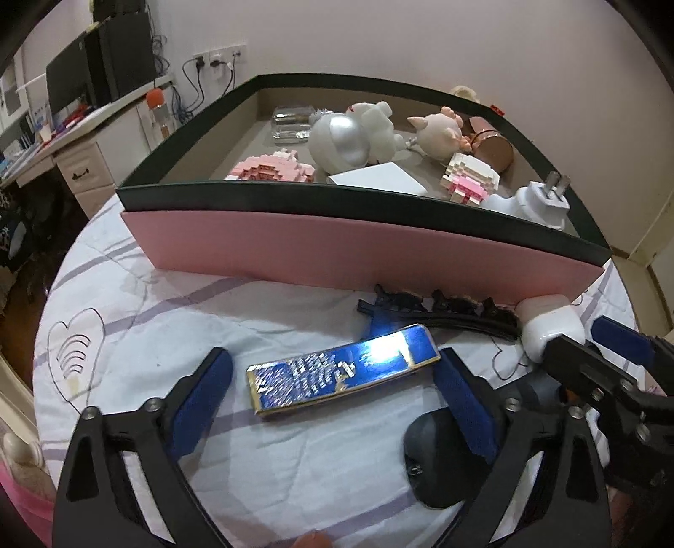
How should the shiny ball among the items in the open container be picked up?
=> Gently, with a light, centred grip.
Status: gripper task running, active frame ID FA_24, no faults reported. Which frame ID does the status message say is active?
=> FA_24
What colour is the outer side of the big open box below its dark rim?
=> The outer side of the box is pink.
Is point (428, 181) farther from the camera than the shiny blue rectangular case seen at (343, 371), or is it the other way around?
=> point (428, 181)
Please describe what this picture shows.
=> A gripper is positioned around a shiny blue case with gold edges on a striped white cloth, in front of an open box holding small toys, a plug and other items, with a desk in the background.
